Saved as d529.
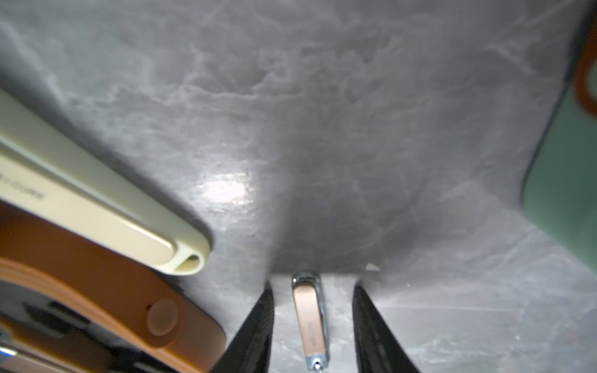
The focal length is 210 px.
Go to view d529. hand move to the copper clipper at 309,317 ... right by 0.1 inches / down by 0.1 inches / back by 0.2 inches
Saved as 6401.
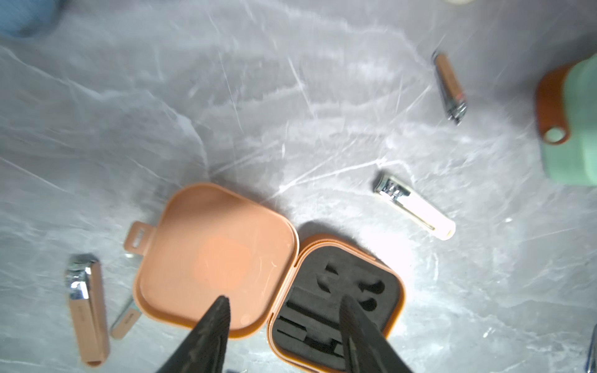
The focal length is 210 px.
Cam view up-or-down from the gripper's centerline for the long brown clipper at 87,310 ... down
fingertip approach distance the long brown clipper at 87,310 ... 1.8 inches
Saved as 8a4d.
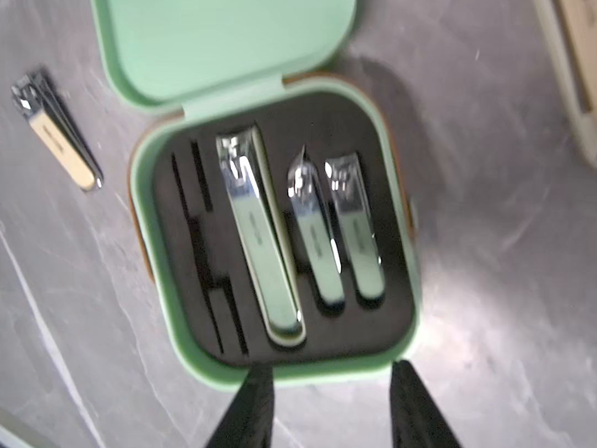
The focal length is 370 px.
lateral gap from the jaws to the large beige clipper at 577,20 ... right by 3.4 inches
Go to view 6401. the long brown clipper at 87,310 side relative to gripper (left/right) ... left
